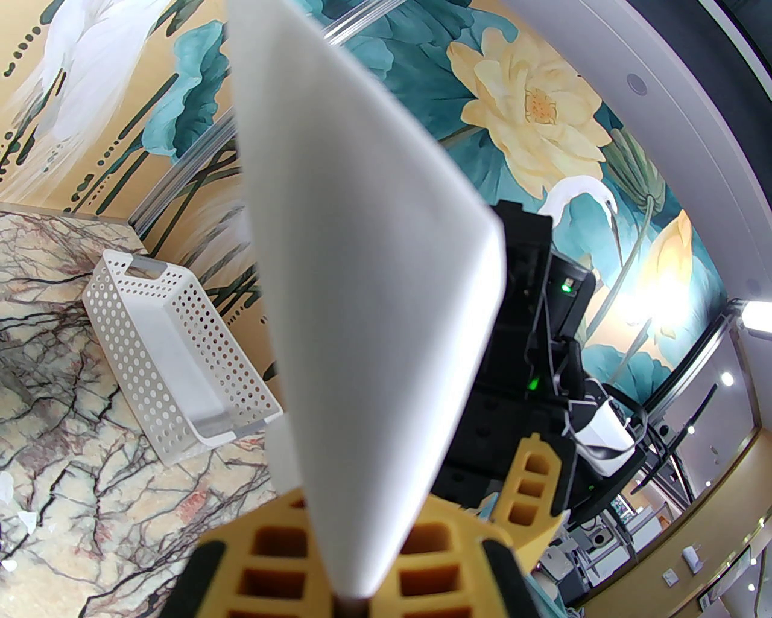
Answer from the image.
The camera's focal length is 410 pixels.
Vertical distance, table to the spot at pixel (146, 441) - 0 inches.
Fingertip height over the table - 12 inches.
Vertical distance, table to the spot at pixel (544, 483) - 14 inches.
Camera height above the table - 14 inches.
